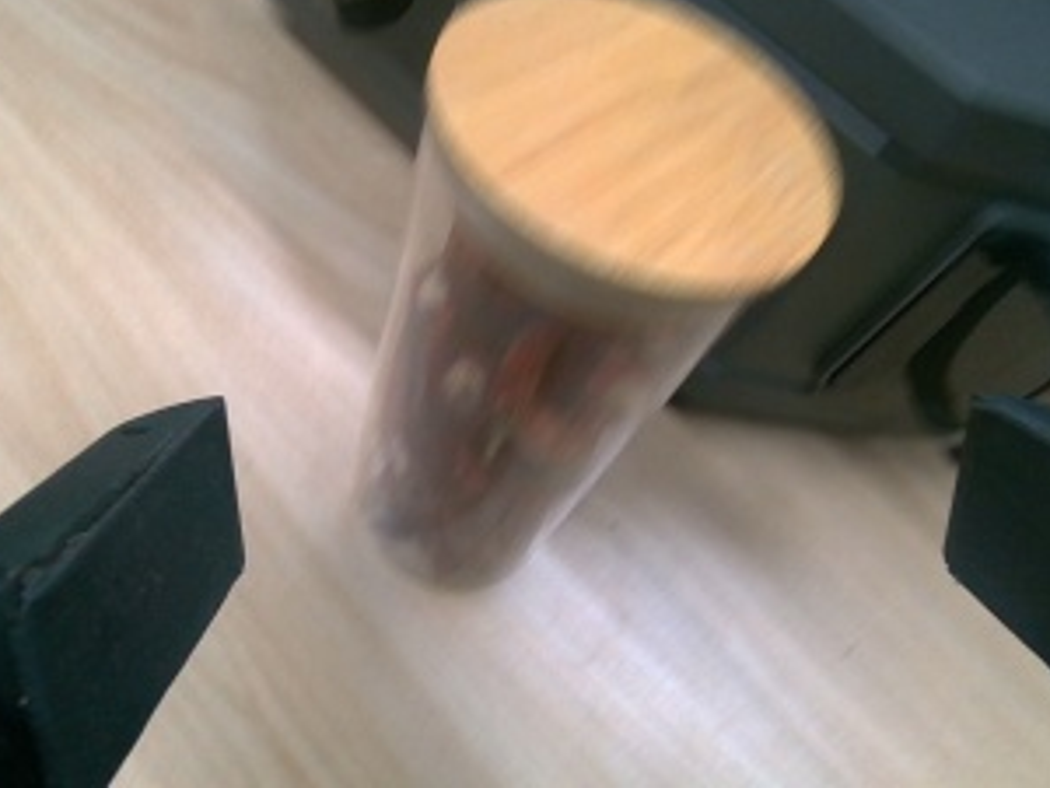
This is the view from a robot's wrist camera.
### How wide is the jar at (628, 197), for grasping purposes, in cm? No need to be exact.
It's about 7 cm across.

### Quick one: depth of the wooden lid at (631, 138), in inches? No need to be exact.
I'd say 5 in.

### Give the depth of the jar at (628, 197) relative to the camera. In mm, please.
Estimated at 121 mm.

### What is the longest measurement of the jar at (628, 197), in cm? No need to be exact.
Roughly 11 cm at its longest.

